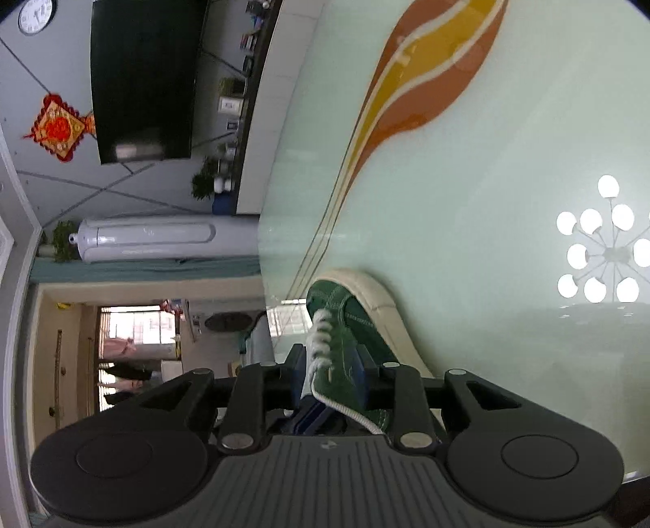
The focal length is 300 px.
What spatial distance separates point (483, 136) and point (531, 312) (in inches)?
4.69

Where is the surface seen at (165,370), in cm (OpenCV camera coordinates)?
(-201.5, 112.0, 325.9)

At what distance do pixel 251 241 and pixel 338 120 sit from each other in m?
2.163

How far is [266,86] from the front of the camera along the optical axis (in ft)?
4.938

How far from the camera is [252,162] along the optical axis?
6.408 feet

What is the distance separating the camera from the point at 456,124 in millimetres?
190

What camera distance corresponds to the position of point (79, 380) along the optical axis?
2566mm

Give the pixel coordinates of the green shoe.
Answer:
(345,325)

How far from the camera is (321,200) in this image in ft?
1.422

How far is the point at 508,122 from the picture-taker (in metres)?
0.148

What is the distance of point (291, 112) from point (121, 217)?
252.7 cm

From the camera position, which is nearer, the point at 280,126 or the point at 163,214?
the point at 280,126

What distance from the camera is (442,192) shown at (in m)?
0.213

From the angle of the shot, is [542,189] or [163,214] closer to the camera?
[542,189]

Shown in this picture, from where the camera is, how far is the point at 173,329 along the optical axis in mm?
3543

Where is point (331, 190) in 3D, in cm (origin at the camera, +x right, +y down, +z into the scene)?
(0.5, -12.2, 40.0)

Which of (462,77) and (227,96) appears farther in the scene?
(227,96)

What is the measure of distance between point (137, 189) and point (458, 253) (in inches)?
106.05
